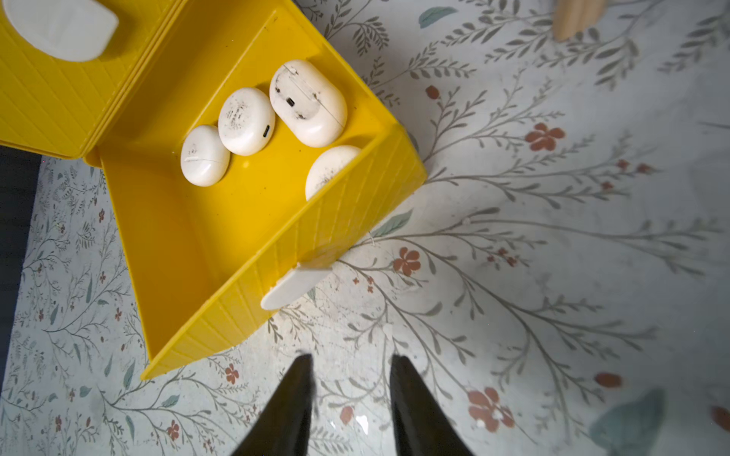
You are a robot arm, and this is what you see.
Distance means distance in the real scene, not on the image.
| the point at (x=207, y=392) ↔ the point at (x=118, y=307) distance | 17 cm |
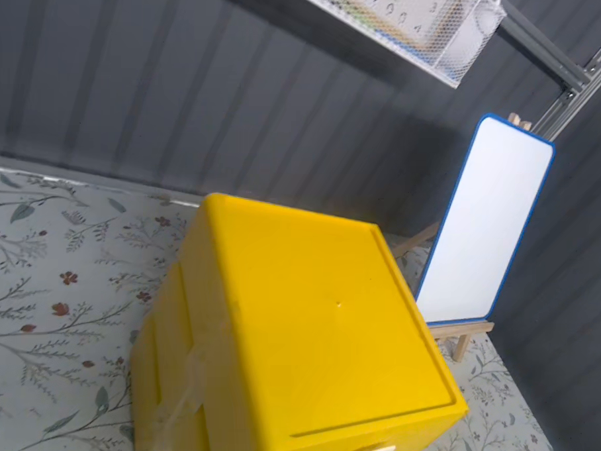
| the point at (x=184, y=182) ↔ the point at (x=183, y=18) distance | 24 cm |
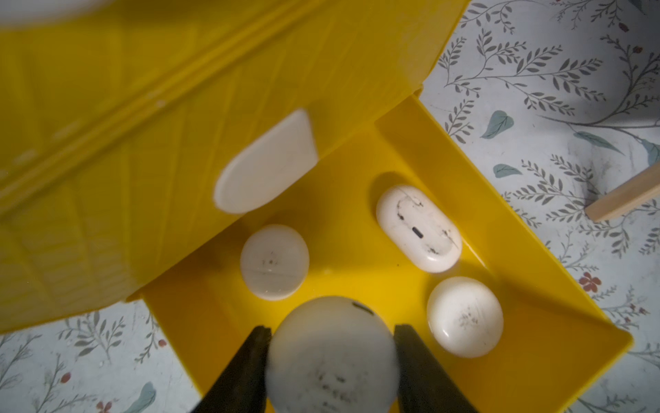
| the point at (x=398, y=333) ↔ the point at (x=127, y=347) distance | 21 cm |
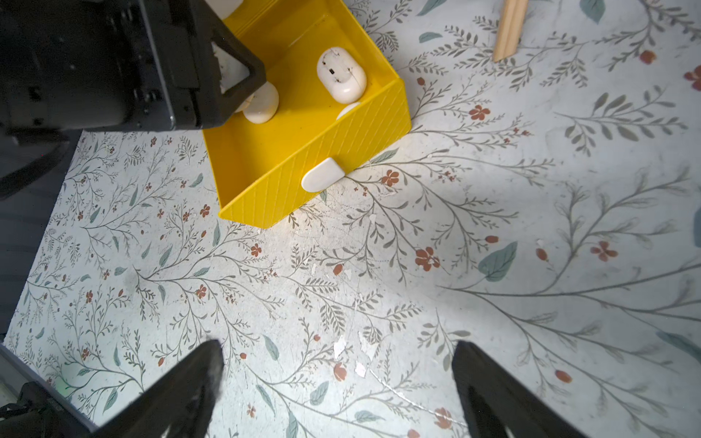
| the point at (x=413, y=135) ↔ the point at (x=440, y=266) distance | 12 cm |
